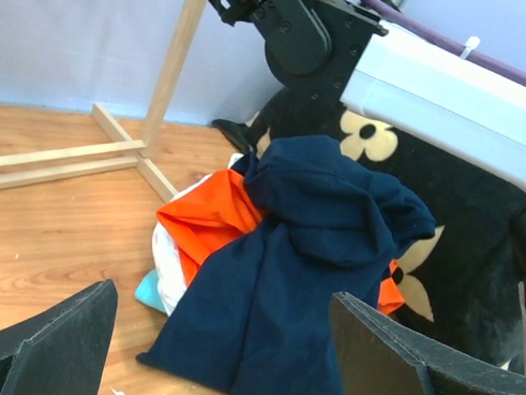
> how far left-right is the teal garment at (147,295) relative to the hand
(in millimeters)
left by 86 millimeters
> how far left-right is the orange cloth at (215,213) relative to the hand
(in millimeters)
left by 12 millimeters
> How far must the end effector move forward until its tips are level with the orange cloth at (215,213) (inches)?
8 inches
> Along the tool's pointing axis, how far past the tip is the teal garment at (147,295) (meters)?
0.17 meters
